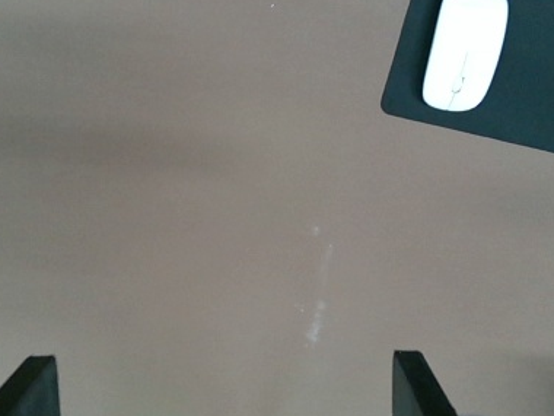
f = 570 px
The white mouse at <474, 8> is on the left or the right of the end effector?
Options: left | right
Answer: right
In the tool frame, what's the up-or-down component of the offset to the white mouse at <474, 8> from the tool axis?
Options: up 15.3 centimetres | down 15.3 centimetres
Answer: up 15.3 centimetres
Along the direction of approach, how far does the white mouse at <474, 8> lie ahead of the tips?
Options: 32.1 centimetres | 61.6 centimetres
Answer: 32.1 centimetres
